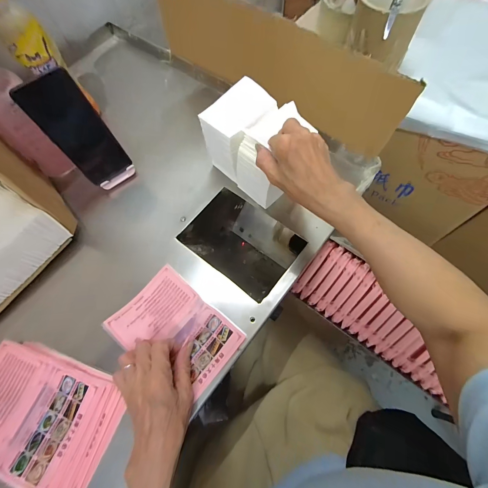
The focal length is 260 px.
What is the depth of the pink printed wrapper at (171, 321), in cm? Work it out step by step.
Edges: (134, 297), (218, 373)
Physical size parallel to the image plane ≈ 15.7 cm
Size in pixels = sqrt((218 - 134)^2 + (373 - 297)^2) = 113 px
Distance = focal length * physical size / size in pixels = 260 * 15.7 / 113 = 36.1 cm
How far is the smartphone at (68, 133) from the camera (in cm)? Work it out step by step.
Edges: (33, 80), (127, 179)
Physical size parallel to the image plane ≈ 20.8 cm
Size in pixels = sqrt((127 - 33)^2 + (179 - 80)^2) = 137 px
Distance = focal length * physical size / size in pixels = 260 * 20.8 / 137 = 39.5 cm
